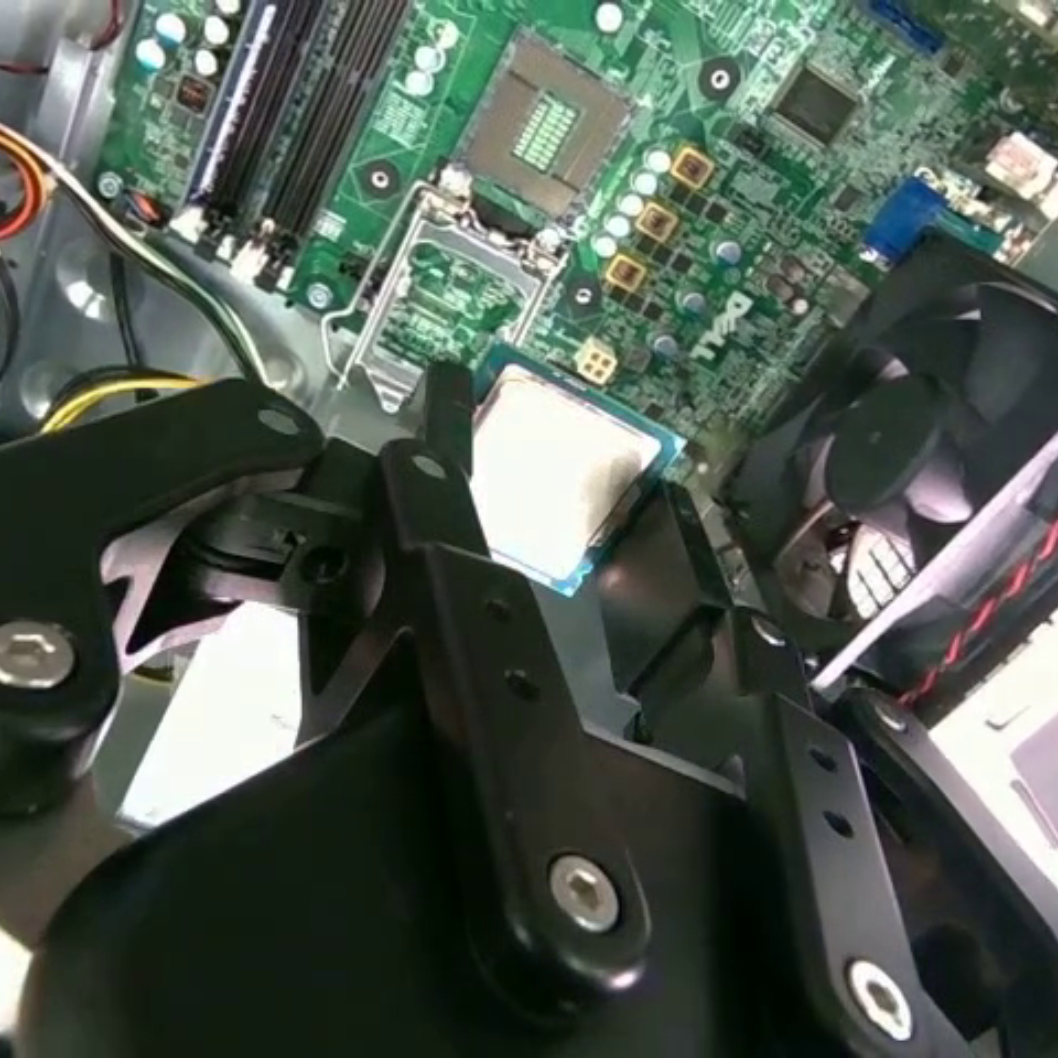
Operator: Could you tell me the width of the socket?
Robot: 0.042 m
Operator: How far away does the socket sit from the point where this was shot?
Robot: 0.259 m
